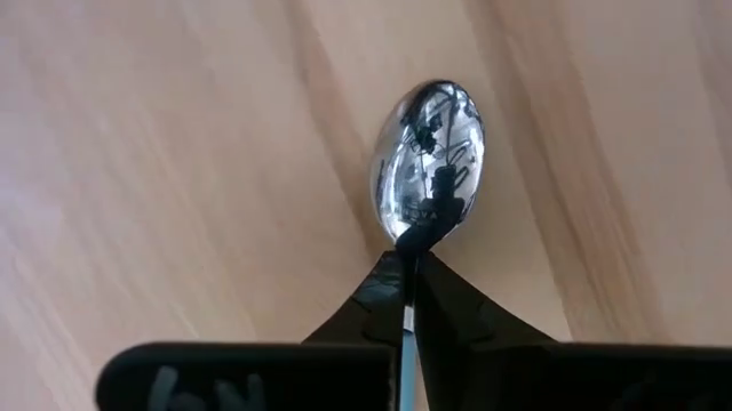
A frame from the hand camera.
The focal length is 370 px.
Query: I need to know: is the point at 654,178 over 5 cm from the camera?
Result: Yes.
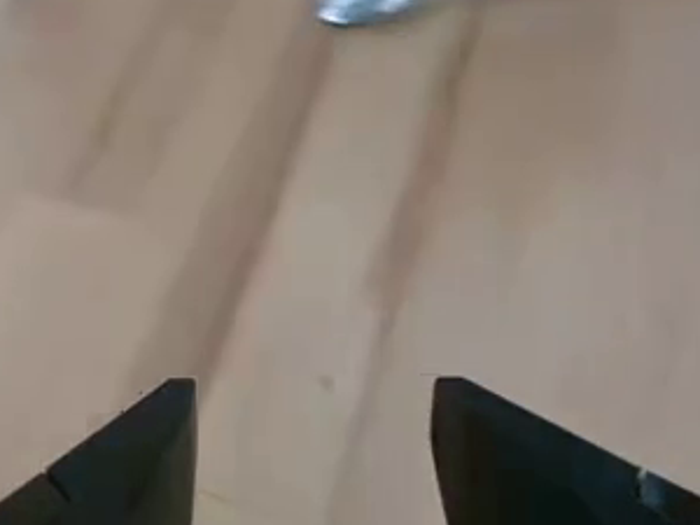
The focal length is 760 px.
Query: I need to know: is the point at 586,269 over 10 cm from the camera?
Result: Yes.
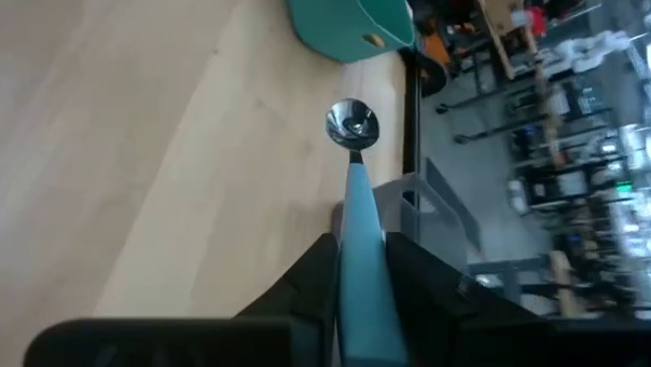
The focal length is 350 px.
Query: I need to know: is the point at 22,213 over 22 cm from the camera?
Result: No.
